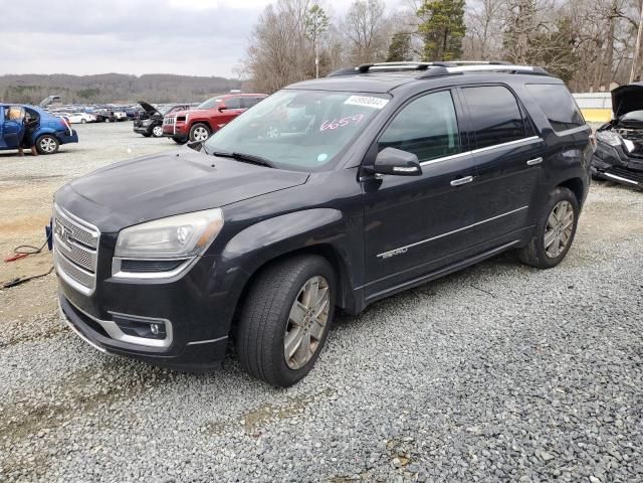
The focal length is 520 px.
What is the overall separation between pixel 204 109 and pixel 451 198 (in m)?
15.3

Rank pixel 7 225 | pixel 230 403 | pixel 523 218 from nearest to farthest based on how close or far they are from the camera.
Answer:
pixel 230 403 → pixel 523 218 → pixel 7 225

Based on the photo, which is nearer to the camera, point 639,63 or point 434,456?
point 434,456

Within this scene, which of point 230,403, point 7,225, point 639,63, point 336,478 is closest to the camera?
point 336,478

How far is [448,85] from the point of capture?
391 centimetres

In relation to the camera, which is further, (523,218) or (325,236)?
(523,218)

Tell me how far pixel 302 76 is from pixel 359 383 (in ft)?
192

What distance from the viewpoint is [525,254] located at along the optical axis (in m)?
4.91

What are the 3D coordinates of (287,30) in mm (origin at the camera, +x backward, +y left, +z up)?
(-59500, 3820, 23887)

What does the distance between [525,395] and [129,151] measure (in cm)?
1457

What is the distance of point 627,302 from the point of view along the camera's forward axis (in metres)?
4.27

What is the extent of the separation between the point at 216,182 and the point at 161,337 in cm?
90

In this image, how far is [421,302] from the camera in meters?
4.26

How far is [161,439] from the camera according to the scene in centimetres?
263

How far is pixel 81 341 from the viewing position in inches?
139

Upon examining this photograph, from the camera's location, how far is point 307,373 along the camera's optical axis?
3.19m

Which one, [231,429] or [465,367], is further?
[465,367]

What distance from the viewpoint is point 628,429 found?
271 cm

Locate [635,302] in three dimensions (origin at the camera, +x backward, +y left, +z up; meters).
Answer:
(-4.27, -2.55, -0.49)

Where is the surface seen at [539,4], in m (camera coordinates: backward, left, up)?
(-39.25, -16.28, 17.71)

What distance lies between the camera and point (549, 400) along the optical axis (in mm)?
2941

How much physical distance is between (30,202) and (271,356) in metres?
7.13

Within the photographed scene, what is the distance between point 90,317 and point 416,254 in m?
2.11
